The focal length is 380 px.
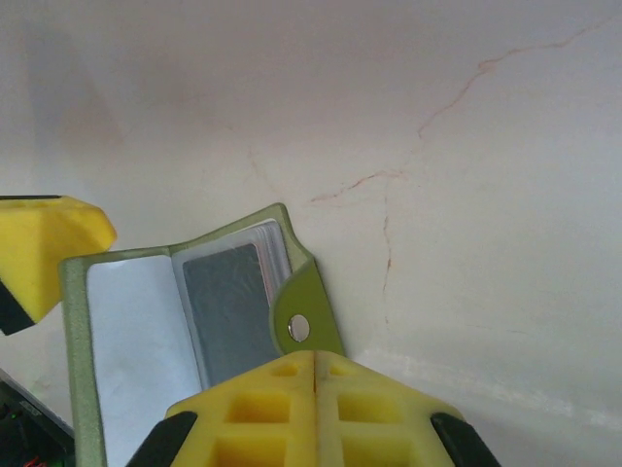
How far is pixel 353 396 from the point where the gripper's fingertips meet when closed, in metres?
0.02

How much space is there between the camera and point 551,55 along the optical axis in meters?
0.11

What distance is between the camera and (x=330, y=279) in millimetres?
166

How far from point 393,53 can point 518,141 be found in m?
0.06

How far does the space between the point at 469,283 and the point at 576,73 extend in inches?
2.80

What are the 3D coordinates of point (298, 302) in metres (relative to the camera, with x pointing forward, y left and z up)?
(0.152, 0.004, -0.027)

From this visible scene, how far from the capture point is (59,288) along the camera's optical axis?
16.5 cm

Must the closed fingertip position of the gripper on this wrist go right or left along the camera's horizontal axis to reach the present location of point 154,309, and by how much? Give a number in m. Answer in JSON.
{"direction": "left", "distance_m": 0.079}

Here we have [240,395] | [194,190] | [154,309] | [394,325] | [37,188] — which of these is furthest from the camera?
[37,188]

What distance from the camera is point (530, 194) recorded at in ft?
0.39

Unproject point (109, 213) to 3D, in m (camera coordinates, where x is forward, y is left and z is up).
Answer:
(0.272, 0.143, 0.014)

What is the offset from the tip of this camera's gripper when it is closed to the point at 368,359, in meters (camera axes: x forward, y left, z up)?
(0.065, -0.023, -0.019)

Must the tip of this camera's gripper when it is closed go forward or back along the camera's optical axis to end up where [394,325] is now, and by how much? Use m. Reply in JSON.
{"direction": "forward", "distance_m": 0.057}

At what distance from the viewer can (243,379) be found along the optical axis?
0.248ft

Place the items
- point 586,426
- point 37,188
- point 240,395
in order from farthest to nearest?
point 37,188, point 586,426, point 240,395

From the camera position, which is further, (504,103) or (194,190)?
(194,190)

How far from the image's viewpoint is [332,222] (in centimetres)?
16.3

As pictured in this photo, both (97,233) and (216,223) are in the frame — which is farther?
(216,223)

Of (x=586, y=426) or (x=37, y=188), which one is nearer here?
(x=586, y=426)

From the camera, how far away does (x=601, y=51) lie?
10.6 cm

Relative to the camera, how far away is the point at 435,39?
13.2 centimetres

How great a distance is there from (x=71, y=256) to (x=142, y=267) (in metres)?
0.04

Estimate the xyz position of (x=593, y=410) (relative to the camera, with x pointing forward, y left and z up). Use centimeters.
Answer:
(11.5, -8.6, -5.4)

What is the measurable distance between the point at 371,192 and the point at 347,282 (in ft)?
0.13

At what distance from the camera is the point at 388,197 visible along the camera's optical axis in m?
0.15

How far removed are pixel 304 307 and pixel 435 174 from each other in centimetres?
7.1

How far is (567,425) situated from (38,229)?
20.5 centimetres
